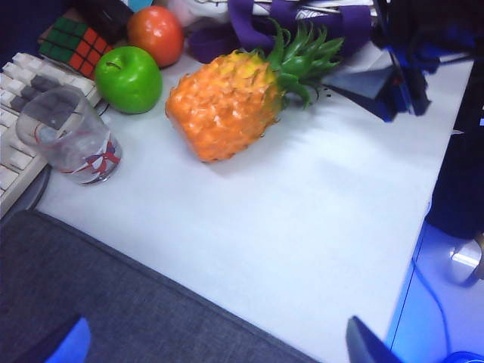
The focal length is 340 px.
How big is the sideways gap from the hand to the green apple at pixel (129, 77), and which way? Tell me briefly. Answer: Something like 0.136 metres to the left.
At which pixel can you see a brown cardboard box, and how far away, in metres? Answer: I can't tell, because I don't see any brown cardboard box.
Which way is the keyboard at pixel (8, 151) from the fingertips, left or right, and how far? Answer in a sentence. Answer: It's 0.275 metres to the left.
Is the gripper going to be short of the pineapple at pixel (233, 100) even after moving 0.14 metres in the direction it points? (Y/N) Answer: Y
